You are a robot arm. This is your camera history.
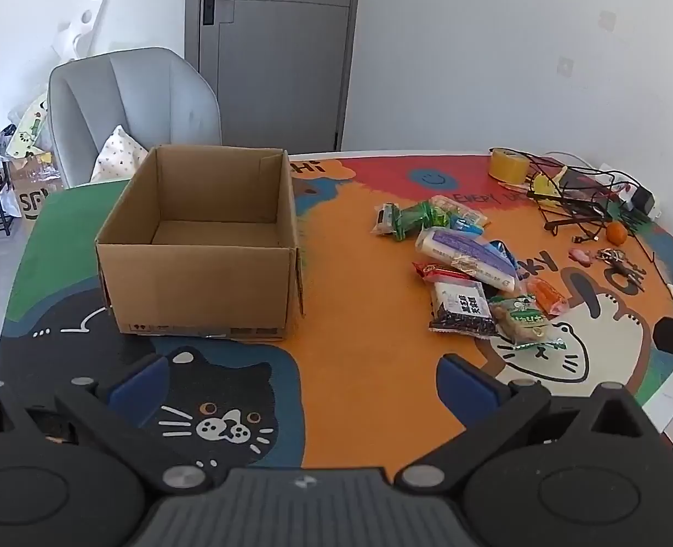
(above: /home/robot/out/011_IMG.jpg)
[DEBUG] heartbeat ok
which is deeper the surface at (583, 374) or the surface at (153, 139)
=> Farther: the surface at (153, 139)
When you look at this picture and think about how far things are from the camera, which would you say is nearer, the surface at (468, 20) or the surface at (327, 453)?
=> Closer: the surface at (327, 453)
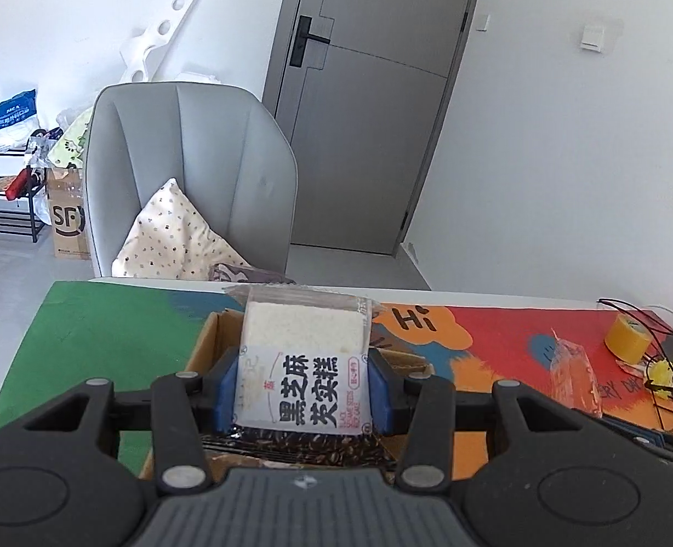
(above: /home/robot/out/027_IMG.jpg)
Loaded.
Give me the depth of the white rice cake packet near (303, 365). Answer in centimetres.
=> Around 13.4 cm.
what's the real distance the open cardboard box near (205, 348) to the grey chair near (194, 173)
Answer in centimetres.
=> Around 63.2 cm, point to point.
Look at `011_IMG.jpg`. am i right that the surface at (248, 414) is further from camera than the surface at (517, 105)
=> No
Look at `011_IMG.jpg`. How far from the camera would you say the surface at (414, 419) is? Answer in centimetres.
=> It's roughly 30.0 cm from the lens.
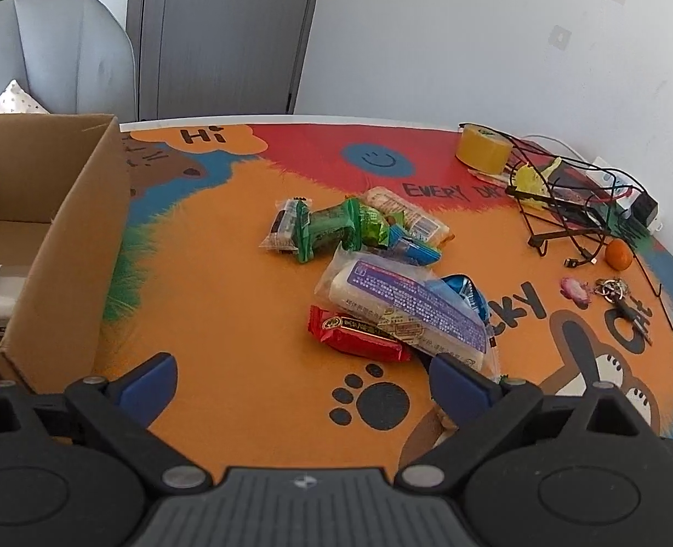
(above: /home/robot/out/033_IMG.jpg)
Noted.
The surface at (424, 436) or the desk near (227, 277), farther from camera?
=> That would be the desk near (227, 277).
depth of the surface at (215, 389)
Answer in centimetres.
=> About 22.2 cm.
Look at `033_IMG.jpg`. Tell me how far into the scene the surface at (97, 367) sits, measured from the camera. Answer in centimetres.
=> That's 20.8 cm.
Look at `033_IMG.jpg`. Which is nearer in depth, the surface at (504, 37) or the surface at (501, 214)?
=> The surface at (501, 214) is closer to the camera.
